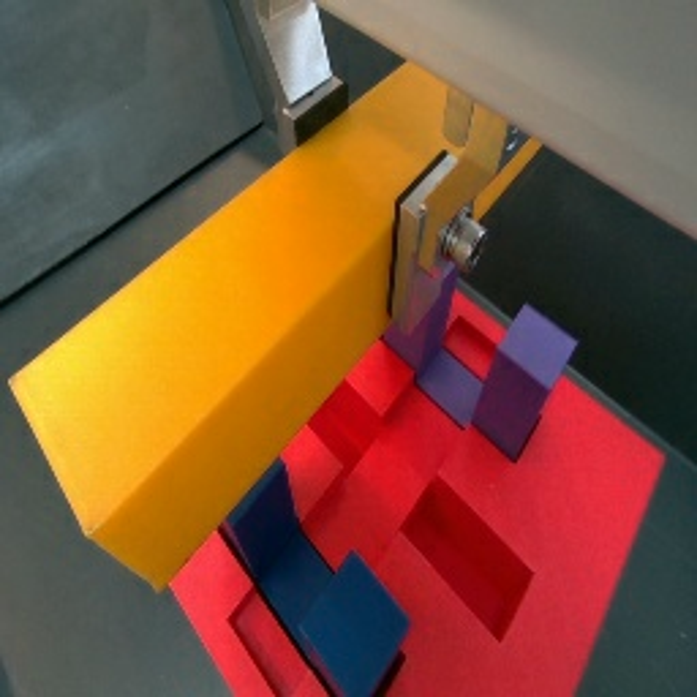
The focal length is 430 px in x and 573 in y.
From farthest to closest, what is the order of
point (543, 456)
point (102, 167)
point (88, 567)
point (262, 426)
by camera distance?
point (102, 167)
point (88, 567)
point (543, 456)
point (262, 426)

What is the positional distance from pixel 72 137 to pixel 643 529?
53.1cm

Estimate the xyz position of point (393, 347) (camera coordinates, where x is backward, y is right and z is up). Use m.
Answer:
(-0.281, 0.035, 0.001)

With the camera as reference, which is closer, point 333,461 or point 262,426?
point 262,426

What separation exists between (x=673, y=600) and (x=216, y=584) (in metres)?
0.276

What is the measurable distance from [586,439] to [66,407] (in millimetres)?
265

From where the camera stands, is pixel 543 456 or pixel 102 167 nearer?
pixel 543 456

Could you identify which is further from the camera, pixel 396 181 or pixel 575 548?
pixel 575 548

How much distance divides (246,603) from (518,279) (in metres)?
0.269

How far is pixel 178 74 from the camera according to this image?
44.8cm

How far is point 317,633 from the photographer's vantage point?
156 mm

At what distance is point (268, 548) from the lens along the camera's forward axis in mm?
214

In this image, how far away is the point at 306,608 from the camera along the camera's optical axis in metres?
0.218

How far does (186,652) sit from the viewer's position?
0.249 metres

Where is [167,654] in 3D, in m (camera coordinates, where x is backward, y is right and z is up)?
(-0.249, -0.102, -0.136)

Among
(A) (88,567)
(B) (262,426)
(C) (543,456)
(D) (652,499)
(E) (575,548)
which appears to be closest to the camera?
(B) (262,426)

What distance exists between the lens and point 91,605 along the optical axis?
260 millimetres

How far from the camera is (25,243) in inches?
14.93

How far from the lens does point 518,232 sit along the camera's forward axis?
324 millimetres

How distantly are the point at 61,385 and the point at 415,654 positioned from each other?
7.07 inches

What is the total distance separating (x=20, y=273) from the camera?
1.237 feet

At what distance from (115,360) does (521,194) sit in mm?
296

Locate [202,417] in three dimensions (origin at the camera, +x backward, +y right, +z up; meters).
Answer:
(-0.084, -0.027, -0.010)
